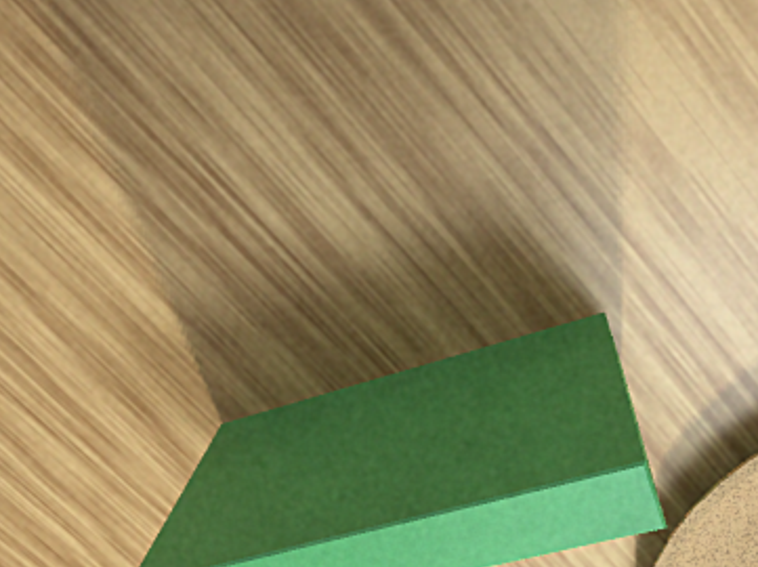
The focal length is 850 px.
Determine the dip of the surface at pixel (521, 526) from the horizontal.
approximately 0 degrees
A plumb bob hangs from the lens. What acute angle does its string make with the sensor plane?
approximately 67 degrees
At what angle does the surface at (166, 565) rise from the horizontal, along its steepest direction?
approximately 89 degrees
